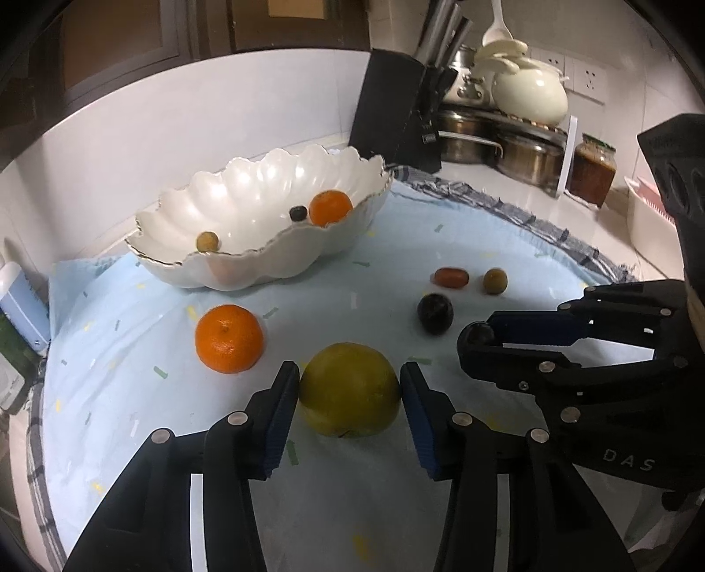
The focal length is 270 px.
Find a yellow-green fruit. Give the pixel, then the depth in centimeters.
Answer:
(349,390), 10.6 centimeters

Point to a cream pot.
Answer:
[528, 88]

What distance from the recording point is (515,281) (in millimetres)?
211

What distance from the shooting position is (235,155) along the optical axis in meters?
0.354

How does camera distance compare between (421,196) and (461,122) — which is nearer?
(421,196)

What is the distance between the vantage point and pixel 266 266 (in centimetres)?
18.0

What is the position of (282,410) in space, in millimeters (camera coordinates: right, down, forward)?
(-23, 39, 88)

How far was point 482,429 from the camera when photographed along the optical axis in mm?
68

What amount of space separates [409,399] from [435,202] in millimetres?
283

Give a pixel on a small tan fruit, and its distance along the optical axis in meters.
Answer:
[495, 281], 0.197 meters

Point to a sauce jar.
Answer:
[591, 169]

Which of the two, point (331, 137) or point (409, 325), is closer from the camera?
point (409, 325)

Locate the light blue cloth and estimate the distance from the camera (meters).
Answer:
[353,497], 0.109 meters

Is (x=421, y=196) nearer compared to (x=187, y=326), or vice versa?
(x=187, y=326)

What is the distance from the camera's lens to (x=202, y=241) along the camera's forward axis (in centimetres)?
25.0

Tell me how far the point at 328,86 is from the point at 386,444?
0.547 metres

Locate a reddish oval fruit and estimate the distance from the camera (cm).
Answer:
[451,277], 20.9 cm

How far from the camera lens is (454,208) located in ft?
0.980

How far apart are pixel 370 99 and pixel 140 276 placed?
43.4cm

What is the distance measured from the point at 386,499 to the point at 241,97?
0.486 metres

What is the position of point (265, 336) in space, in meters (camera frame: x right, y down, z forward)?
(-0.060, 0.027, 0.189)

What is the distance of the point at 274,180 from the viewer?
0.351 metres

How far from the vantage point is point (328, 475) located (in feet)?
0.390
